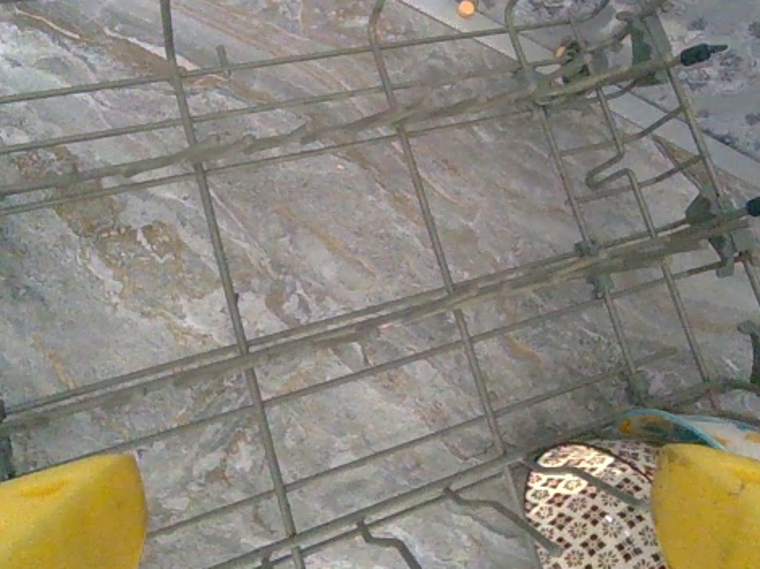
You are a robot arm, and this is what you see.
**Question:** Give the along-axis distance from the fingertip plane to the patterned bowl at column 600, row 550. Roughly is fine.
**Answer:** Around 15 centimetres forward.

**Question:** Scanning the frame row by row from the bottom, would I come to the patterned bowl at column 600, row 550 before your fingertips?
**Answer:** Yes.

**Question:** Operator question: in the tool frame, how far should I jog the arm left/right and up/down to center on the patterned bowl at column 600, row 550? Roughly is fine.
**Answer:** Move 11 centimetres right and 21 centimetres down.

